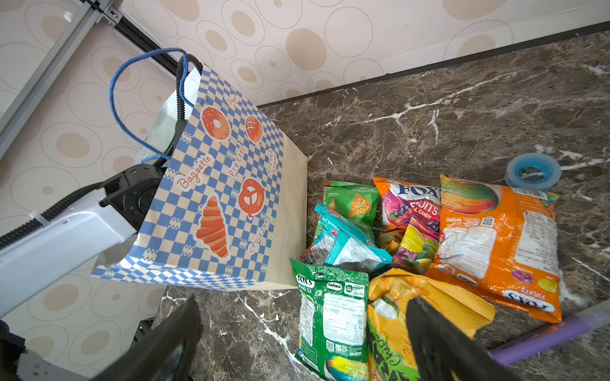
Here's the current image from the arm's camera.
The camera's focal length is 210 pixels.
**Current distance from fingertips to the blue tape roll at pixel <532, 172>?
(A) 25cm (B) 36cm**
B

